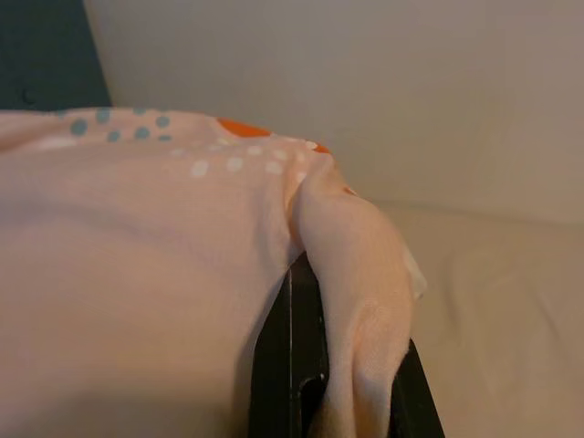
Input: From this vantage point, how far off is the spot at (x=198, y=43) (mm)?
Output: 826mm.
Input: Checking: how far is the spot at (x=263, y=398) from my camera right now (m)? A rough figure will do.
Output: Roughly 0.06m from the viewpoint.
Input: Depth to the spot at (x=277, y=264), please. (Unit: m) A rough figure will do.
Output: Close to 0.10m.
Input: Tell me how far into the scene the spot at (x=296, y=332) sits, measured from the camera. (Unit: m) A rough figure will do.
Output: About 0.07m from the camera.
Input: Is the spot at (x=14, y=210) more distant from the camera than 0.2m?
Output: Nope.
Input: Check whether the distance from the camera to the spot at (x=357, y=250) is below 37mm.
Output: Nope.
